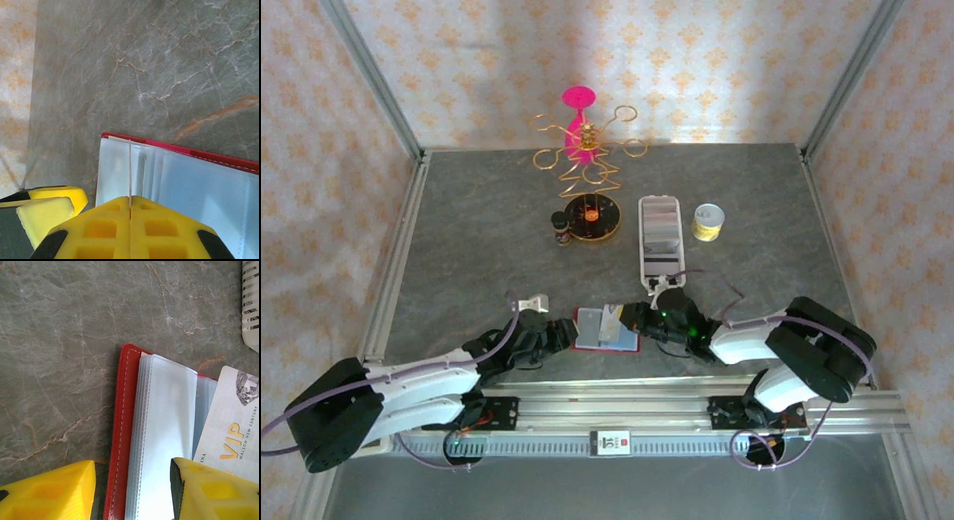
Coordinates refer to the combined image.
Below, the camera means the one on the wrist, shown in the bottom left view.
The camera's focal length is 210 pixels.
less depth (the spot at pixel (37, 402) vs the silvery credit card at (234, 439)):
The spot at pixel (37, 402)
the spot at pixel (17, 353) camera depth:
8.7 centimeters
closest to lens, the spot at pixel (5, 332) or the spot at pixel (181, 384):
The spot at pixel (5, 332)
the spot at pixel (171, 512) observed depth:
12.3 centimeters
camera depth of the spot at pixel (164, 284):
15.2 centimeters
